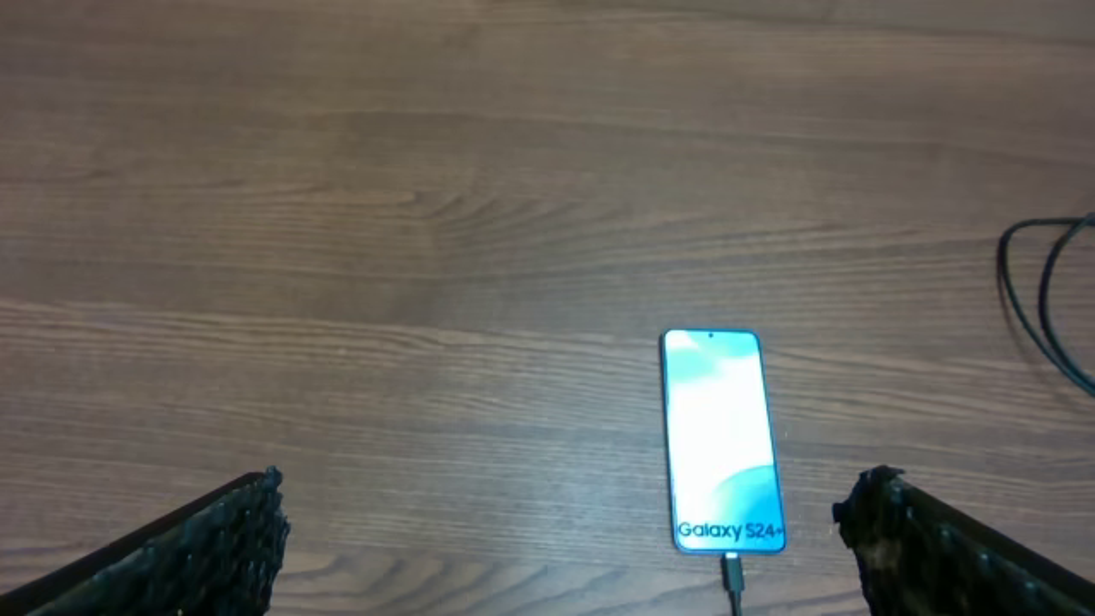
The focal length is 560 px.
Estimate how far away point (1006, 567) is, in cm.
6.2
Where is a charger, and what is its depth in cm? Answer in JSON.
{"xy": [733, 579], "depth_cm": 36.1}
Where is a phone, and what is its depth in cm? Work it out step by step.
Pixel: (722, 435)
Endpoints: (716, 331), (730, 551)
Apparent size = sqrt((730 - 716)^2 + (551 - 331)^2) = 220 px
Actual size ≈ 15.5 cm
Distance = focal length * actual size / apparent size = 560 * 15.5 / 220 = 39.5 cm
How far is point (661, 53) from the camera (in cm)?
55.3
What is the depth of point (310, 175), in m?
0.473
